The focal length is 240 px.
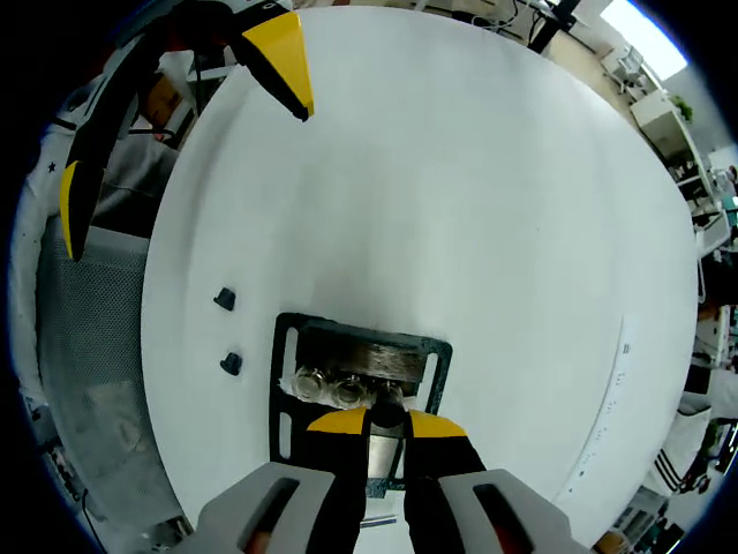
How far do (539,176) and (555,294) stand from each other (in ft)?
0.410

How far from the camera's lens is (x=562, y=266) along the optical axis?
19.6 cm

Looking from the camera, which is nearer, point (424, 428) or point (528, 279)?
point (424, 428)

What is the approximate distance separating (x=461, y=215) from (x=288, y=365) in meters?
0.188

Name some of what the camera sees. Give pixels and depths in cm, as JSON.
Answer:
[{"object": "dark rubber stopper", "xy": [386, 414], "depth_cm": 11.4}]

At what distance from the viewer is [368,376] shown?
139 millimetres

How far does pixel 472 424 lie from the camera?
0.623 ft

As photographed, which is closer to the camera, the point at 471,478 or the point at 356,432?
the point at 471,478

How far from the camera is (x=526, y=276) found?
0.636ft

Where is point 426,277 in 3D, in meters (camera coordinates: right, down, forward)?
(0.036, -0.011, 0.189)

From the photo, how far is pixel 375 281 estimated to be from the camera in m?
0.187

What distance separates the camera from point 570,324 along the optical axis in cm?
19.6

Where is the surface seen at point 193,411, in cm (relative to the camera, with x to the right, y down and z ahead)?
(-19.4, 12.4, 17.6)

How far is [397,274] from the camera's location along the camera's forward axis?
0.616ft

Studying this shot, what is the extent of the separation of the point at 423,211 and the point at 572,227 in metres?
0.173

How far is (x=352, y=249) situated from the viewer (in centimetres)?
18.6

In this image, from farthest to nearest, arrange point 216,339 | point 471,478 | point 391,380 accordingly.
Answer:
point 216,339 → point 391,380 → point 471,478

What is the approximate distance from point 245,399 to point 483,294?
0.228m
